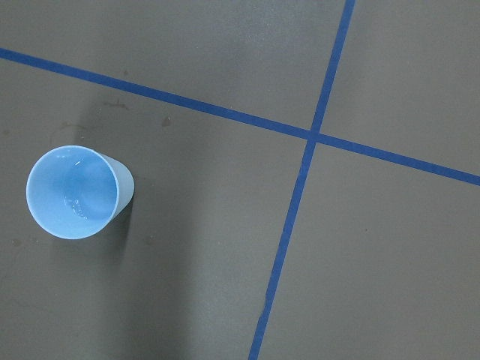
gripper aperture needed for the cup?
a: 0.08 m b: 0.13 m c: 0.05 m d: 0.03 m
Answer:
a
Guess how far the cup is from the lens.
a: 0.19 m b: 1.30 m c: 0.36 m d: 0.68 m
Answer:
c
